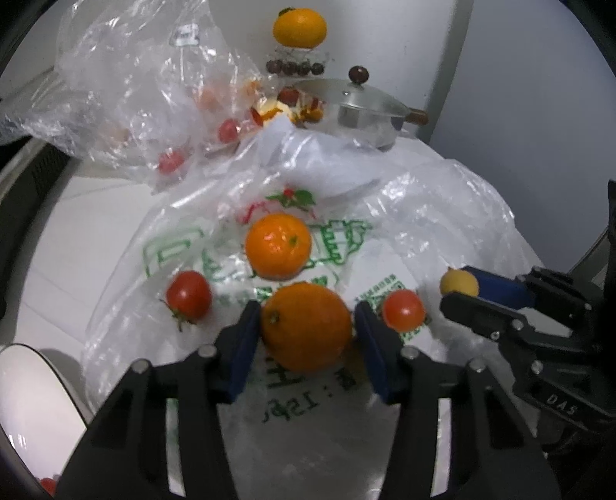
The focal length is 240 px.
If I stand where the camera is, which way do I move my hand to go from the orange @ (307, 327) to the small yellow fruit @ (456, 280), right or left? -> right
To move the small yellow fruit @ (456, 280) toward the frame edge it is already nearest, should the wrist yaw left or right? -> left
